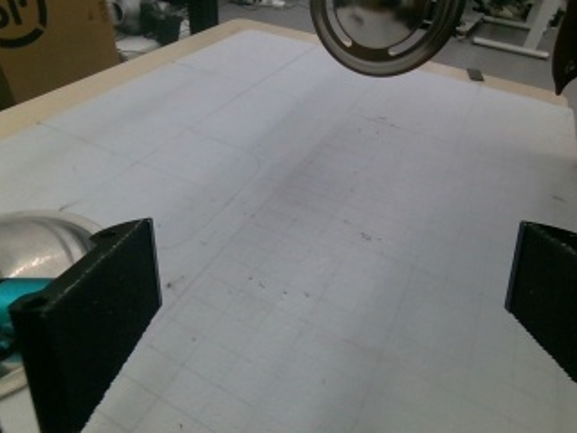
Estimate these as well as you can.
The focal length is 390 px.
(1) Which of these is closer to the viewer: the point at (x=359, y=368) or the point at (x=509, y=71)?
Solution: the point at (x=359, y=368)
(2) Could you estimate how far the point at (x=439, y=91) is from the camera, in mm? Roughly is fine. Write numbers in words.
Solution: five hundred twenty-two millimetres
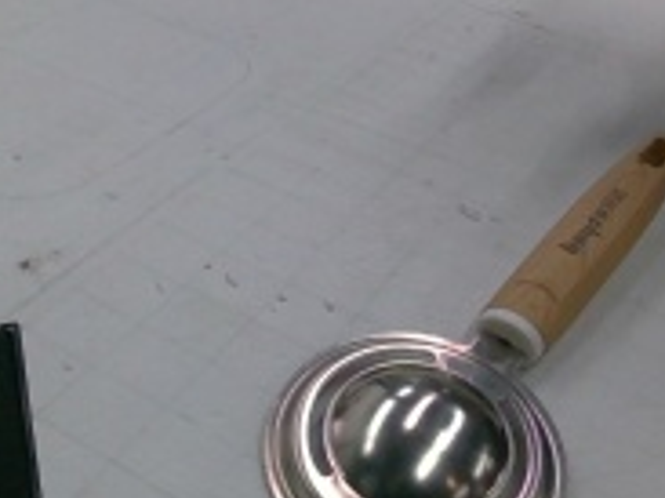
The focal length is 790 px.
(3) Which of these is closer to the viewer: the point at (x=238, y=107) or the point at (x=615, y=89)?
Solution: the point at (x=238, y=107)
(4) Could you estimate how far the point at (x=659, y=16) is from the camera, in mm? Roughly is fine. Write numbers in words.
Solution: four hundred sixty-eight millimetres
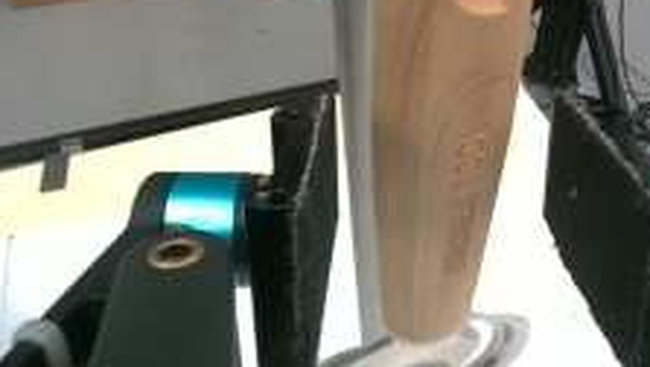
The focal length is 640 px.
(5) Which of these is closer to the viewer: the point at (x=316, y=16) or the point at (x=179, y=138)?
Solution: the point at (x=179, y=138)
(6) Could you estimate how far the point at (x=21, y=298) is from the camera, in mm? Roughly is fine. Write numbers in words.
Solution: four hundred eighty-four millimetres
